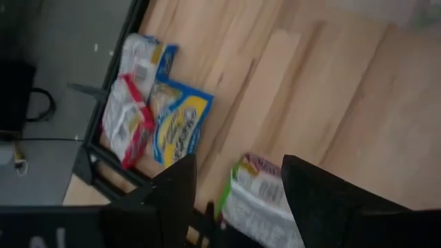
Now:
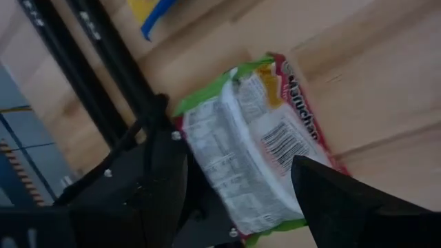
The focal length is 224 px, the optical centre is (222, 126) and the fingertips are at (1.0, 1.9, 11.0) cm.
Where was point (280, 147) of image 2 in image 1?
[269, 192]
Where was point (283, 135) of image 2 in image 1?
[267, 186]
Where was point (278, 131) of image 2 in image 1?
[263, 185]
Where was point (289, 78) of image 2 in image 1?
[255, 160]
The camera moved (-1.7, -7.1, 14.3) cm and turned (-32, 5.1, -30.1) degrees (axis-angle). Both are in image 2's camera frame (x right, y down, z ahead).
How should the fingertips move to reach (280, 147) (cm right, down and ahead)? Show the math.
Match in image 1: (269, 192)
Lens distortion: small
With the camera's turn undone = (269, 192) rotated by (32, -5.1, 30.1) degrees = (242, 78)
Disparity in y = 78 − 147 = -69 px
Pixels from centre = 78 − 126 = -48 px
Depth = (focal length × move down − pixels from centre × move ahead) ÷ disparity = (224 × (-7.1) − (-48) × 14.3) ÷ (-69) = (-1590.4 − (-686.4)) ÷ (-69) = -904 ÷ (-69) = 13.1 cm
Right of the camera = (x − centre x) × depth ÷ focal length = (280 − 222) × 13.1 ÷ 224 = 3.4 cm
Down from the camera = (y − centre y) × depth ÷ focal length = (147 − 126) × 13.1 ÷ 224 = 1.2 cm
Offset = (right, down, depth) − fingertips = (3.4, 1.2, 13.1) − (1.0, 1.9, 11.0) = (2.4, -0.7, 2.1) cm
Between the fingers? no
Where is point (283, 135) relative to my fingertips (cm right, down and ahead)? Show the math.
Match in image 1: (267, 186)
Lens distortion: small
With the camera's turn undone = (267, 186) rotated by (32, -5.1, 30.1) degrees = (244, 73)
Disparity in y = 73 − 135 = -62 px
Pixels from centre = 73 − 126 = -53 px
Depth = (focal length × move down − pixels from centre × move ahead) ÷ disparity = (224 × (-7.1) − (-53) × 14.3) ÷ (-62) = (-1590.4 − (-757.9)) ÷ (-62) = -832.5 ÷ (-62) = 13.4 cm
Right of the camera = (x − centre x) × depth ÷ focal length = (283 − 222) × 13.4 ÷ 224 = 3.6 cm
Down from the camera = (y − centre y) × depth ÷ focal length = (135 − 126) × 13.4 ÷ 224 = 0.5 cm
Offset = (right, down, depth) − fingertips = (3.6, 0.5, 13.4) − (1.0, 1.9, 11.0) = (2.6, -1.4, 2.4) cm
Between the fingers? no
